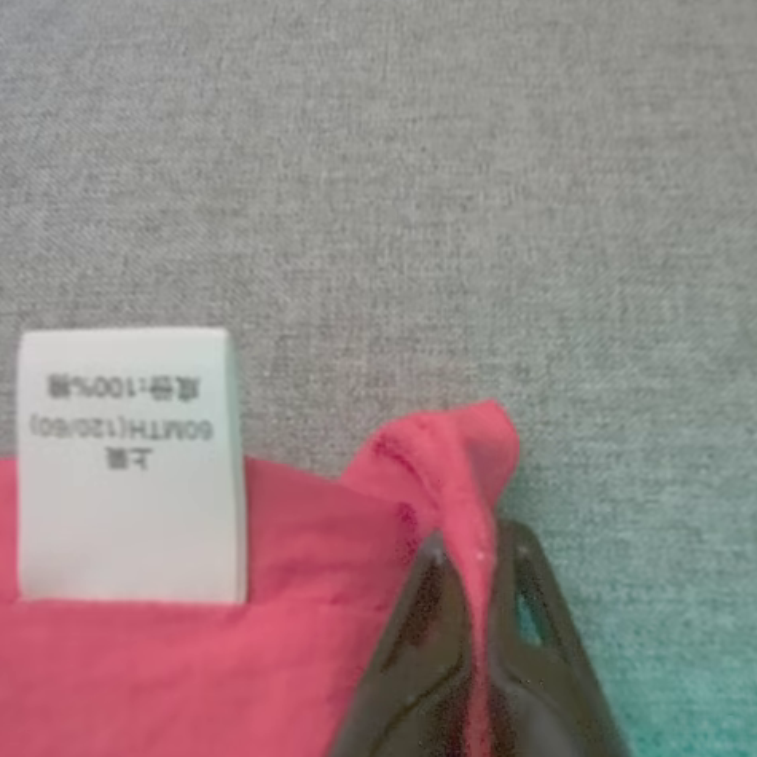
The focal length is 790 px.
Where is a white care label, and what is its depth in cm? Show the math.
Pixel: (131, 507)
Edge pixels: (130, 329), (132, 599)
Apparent span = √((132 - 130)² + (599 - 329)²) = 270 px
Actual span ≈ 3.2 cm
Depth = focal length × actual span / apparent span = 790 × 3.2 / 270 = 9.4 cm
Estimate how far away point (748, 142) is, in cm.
13.5
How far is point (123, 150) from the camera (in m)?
0.141
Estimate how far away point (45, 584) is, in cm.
9.5
